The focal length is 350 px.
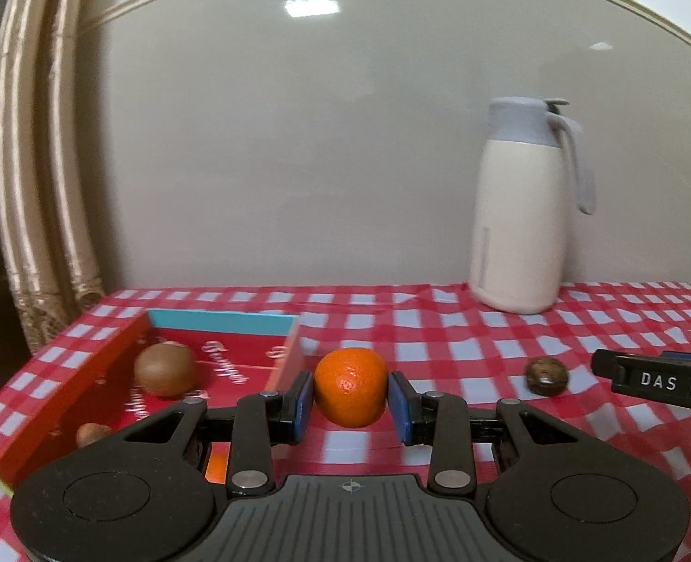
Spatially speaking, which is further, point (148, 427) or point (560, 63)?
point (560, 63)

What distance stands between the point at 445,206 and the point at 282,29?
1.199ft

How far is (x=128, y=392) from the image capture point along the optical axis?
0.27 m

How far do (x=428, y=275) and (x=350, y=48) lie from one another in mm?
364

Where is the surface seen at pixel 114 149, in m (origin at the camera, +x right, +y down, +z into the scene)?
(-0.413, -0.239, 0.489)

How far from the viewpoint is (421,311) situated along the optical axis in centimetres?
41.1

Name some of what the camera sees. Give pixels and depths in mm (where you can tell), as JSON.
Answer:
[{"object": "brown kiwi", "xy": [165, 369], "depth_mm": 258}, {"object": "orange mandarin", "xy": [350, 385], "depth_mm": 138}, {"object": "small brown fruit", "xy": [92, 433]}, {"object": "dark wrinkled fruit", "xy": [547, 377], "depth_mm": 252}, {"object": "curtain", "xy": [41, 208]}, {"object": "red fruit box", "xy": [115, 360], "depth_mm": 257}]

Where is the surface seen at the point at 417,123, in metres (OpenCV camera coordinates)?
(0.100, -0.225, 0.450)

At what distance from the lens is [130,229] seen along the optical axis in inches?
21.31

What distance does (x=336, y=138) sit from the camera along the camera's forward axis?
46.8cm

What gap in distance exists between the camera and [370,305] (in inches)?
17.17

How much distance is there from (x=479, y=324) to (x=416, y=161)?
24.6 cm

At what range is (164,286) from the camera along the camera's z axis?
57.5 cm

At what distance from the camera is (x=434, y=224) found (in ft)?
1.64

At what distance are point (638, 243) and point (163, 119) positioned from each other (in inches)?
33.64

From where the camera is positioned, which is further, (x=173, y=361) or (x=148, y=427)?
(x=173, y=361)

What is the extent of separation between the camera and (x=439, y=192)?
1.584 feet
